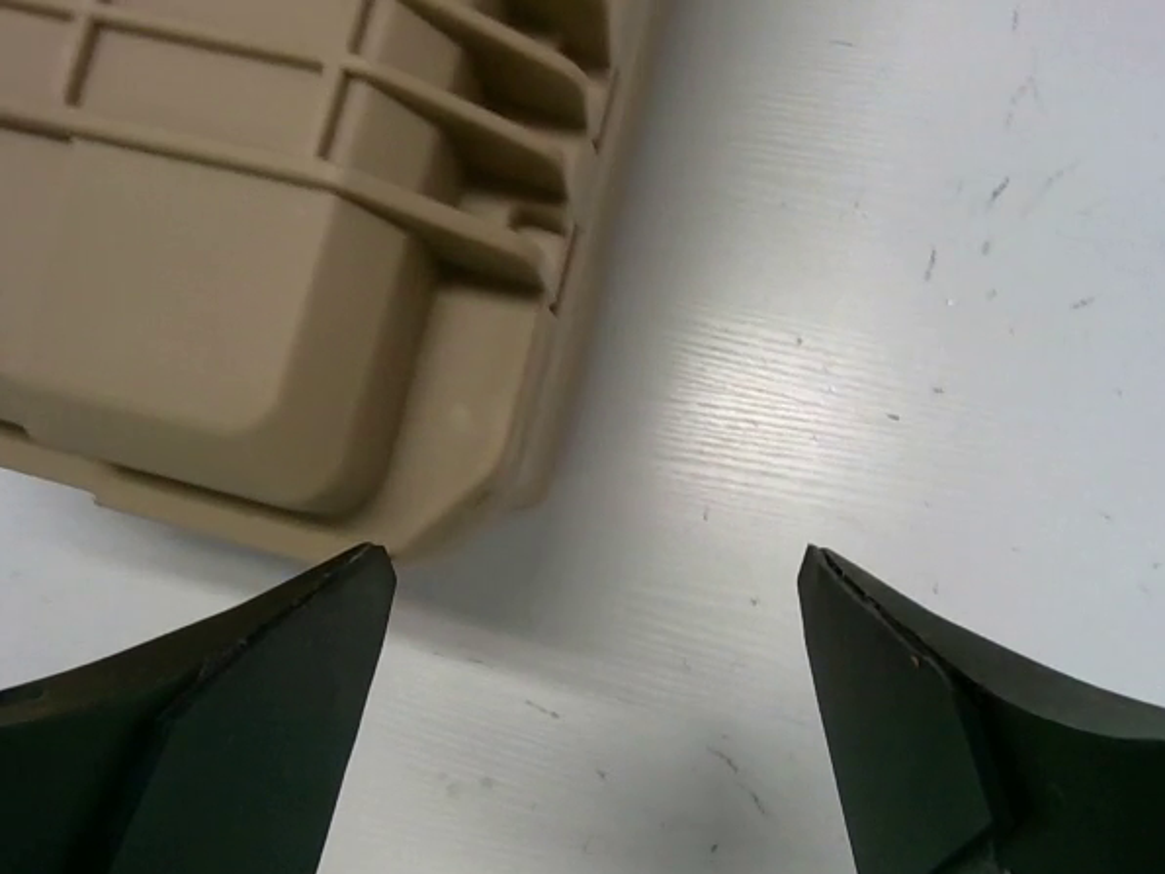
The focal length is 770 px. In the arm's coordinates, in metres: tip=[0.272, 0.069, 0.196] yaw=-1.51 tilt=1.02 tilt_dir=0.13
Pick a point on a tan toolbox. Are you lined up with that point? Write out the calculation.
Tan toolbox: pixel (302, 225)
Spot straight below the gripper: (661, 573)
Error right in the image ~ -0.045 m
Error up in the image ~ 0.056 m
Image right, in the arm's axes = (cos(yaw), sin(yaw)) = (cos(-1.51), sin(-1.51)) = (0.061, -0.998)
Image up, in the arm's axes = (-sin(yaw), cos(yaw)) = (0.998, 0.061)
Move = error right * image right + error up * image up = -0.045 * (0.061, -0.998) + 0.056 * (0.998, 0.061) = (0.053, 0.048) m
Target = tip + move = (0.272, 0.069) + (0.053, 0.048) = (0.325, 0.117) m
Length of the move = sqrt(0.053**2 + 0.048**2) = 0.072 m
Lined up (within 0.02 m)? 0.072 >= 0.02, so no
